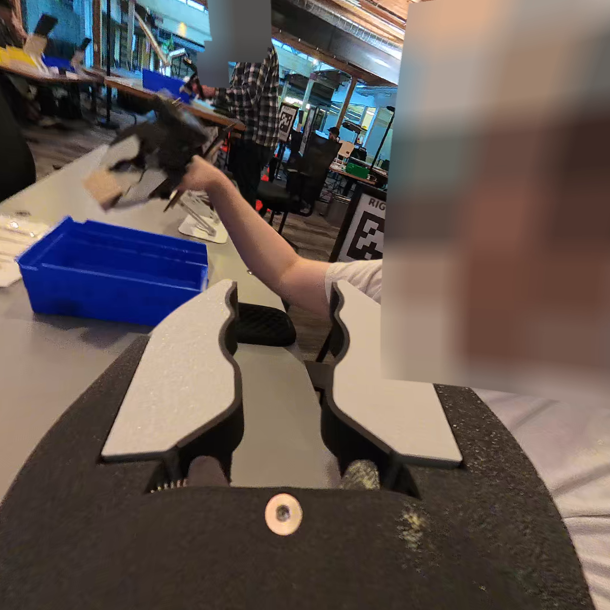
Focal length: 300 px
(1) How far is the white stand seen at x=205, y=227 located from the grey table seen at x=22, y=390, in centimetres?
Solution: 78.8 centimeters
(2) Depth to the cube seen at x=103, y=186, please. I need it in centimetres.
Solution: 41.3 centimeters
(3) For this photo, is the black chair armrest seen at x=263, y=325 or the white stand seen at x=205, y=227 closer to the camera?
Solution: the black chair armrest
(4) Quick check: how far is the black chair armrest seen at x=263, y=325 from the cube seen at x=103, y=186, in centimetres?
Solution: 37.8 centimeters
